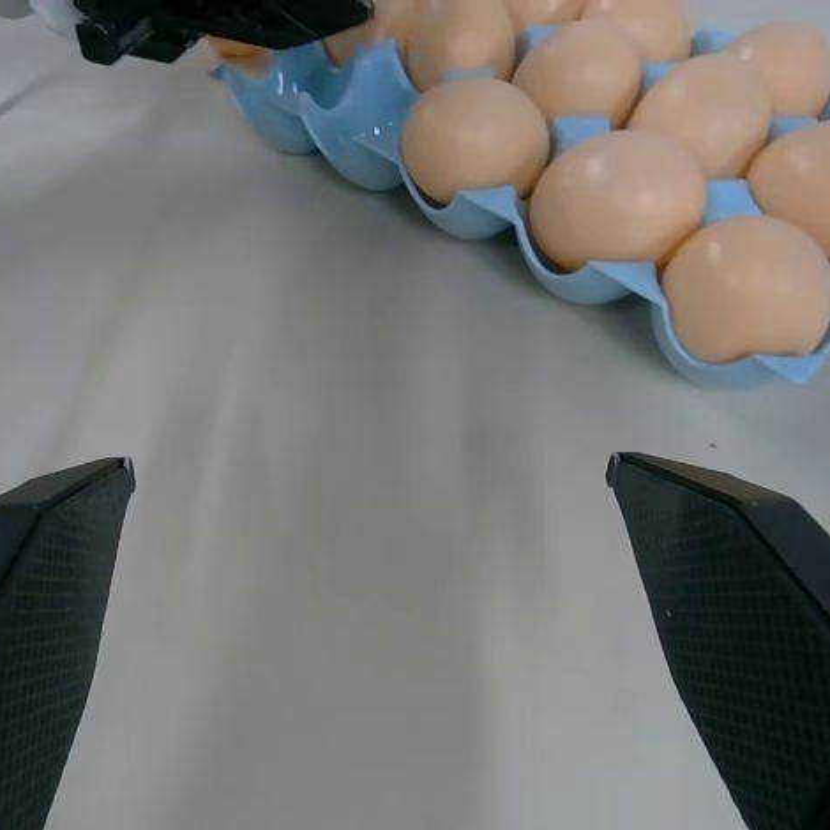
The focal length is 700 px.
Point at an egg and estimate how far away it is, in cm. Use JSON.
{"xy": [622, 195], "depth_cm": 18.4}
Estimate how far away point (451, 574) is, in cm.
16.9
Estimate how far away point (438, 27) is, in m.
0.249
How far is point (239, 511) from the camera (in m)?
0.185
